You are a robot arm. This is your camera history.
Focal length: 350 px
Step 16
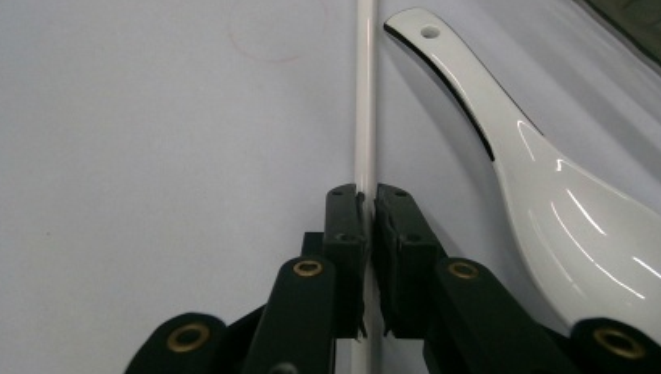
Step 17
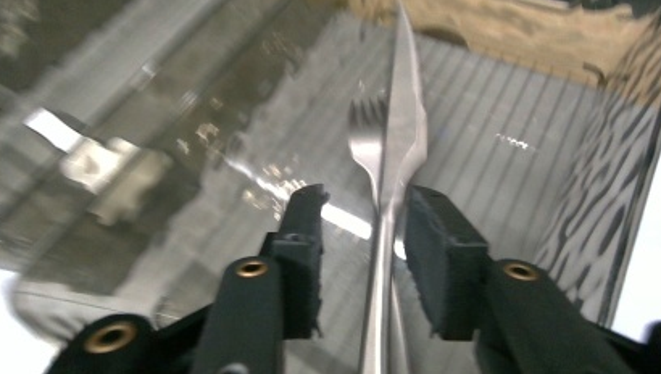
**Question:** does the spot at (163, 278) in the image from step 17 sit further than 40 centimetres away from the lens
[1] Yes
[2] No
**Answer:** [2]

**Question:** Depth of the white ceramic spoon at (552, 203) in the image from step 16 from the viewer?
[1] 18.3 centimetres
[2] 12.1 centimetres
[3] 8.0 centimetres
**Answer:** [3]

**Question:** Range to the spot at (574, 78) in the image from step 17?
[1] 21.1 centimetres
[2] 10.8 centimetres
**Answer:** [1]

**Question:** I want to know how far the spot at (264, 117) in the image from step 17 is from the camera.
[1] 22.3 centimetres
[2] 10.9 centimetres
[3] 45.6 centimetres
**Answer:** [1]

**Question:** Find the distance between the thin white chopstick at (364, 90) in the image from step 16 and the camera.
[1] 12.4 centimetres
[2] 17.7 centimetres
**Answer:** [1]

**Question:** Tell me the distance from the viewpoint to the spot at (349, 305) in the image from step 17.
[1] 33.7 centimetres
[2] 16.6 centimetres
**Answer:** [2]

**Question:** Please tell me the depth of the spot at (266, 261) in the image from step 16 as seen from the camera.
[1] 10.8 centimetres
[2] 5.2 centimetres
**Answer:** [1]

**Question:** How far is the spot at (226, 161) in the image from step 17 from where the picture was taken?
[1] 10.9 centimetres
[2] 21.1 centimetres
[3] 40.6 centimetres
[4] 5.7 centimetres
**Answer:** [2]

